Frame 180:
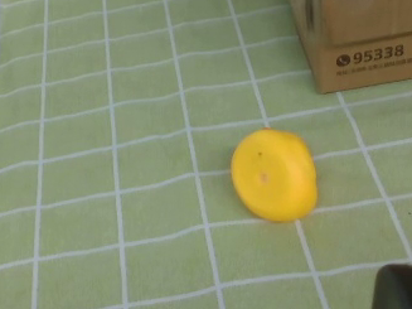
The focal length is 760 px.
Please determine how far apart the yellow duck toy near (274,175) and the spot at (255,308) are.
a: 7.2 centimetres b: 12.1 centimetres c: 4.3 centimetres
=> a: 7.2 centimetres
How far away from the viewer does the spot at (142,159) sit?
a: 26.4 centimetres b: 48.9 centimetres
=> b: 48.9 centimetres
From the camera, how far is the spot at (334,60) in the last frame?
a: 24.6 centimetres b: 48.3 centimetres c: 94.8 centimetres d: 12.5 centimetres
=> b: 48.3 centimetres
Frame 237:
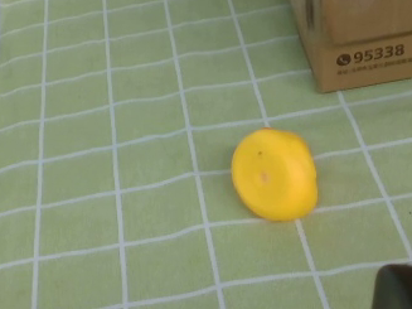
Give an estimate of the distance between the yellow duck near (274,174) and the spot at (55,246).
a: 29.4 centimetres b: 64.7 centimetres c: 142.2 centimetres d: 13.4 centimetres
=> d: 13.4 centimetres
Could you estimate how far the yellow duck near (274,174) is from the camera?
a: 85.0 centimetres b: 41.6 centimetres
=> b: 41.6 centimetres
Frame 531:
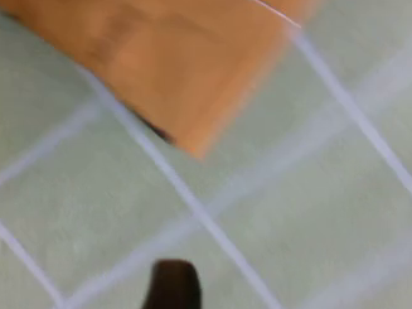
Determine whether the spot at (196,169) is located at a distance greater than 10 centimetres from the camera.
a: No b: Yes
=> b: Yes
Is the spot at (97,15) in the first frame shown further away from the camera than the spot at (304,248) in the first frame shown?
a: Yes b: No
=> a: Yes
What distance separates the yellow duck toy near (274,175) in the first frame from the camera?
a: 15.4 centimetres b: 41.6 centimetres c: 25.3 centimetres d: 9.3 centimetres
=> b: 41.6 centimetres
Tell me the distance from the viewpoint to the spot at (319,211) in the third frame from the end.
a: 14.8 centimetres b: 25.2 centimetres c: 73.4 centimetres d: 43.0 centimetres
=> d: 43.0 centimetres
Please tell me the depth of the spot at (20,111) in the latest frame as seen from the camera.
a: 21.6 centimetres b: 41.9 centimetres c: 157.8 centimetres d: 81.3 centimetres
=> a: 21.6 centimetres
